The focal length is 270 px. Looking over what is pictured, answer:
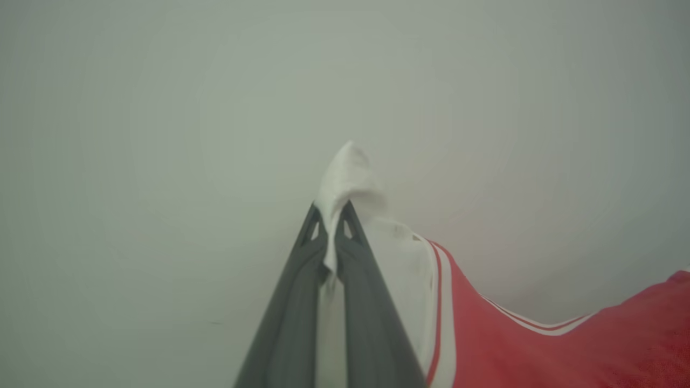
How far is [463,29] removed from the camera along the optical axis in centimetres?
26.3

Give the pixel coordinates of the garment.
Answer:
(539, 345)

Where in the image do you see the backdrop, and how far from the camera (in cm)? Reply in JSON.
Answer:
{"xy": [162, 107], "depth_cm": 21.2}

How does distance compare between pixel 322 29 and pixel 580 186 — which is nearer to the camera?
pixel 322 29

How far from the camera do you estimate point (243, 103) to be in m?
0.216

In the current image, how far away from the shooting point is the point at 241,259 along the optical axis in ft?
0.817

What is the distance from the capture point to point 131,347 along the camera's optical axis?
10.28 inches

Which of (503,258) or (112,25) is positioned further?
(503,258)

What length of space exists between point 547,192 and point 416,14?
22.4 cm

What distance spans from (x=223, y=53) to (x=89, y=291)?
26.2cm

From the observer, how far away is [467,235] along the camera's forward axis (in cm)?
26.7

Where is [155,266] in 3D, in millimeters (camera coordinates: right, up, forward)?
(-177, -76, 243)

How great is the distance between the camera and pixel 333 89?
0.221 metres

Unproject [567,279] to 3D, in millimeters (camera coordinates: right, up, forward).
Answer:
(265, -111, 296)

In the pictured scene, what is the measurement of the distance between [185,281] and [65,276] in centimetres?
11.6

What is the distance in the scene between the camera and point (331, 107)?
22.4cm

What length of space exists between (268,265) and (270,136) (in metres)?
0.124

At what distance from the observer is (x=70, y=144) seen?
0.211 metres
